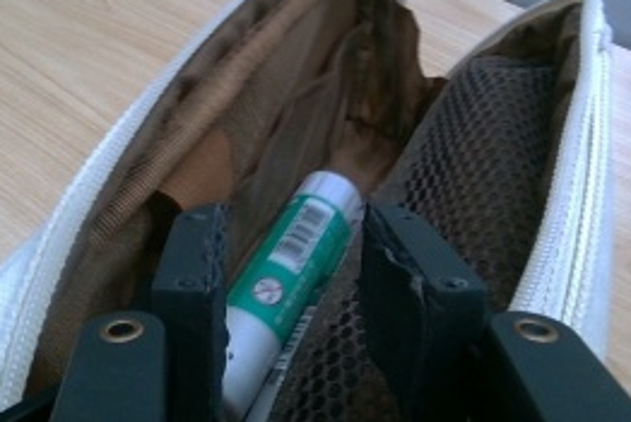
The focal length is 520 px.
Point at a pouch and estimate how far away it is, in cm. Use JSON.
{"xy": [292, 95], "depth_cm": 16.2}
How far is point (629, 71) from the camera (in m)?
0.324
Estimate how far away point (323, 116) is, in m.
0.198
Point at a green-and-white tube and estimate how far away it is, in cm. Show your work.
Pixel: (299, 251)
Edges: (241, 273), (302, 311)
Span in pixels = √((302 - 241)² + (311 - 273)²) = 72 px
Real span ≈ 2.3 cm
Depth = focal length · real span / span in pixels = 520 · 2.3 / 72 = 16.6 cm
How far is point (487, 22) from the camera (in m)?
0.339
